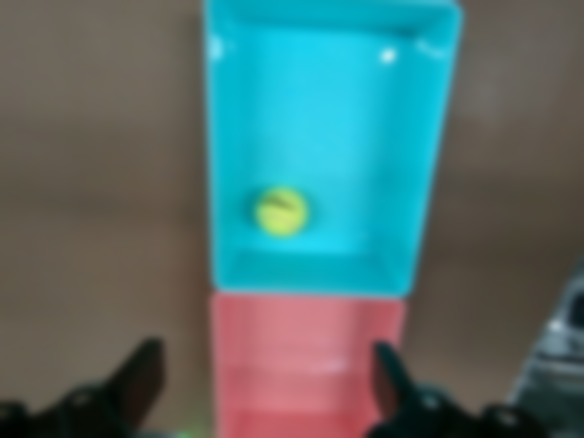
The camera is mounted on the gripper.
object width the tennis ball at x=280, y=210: 3in
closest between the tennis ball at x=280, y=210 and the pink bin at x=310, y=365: the tennis ball
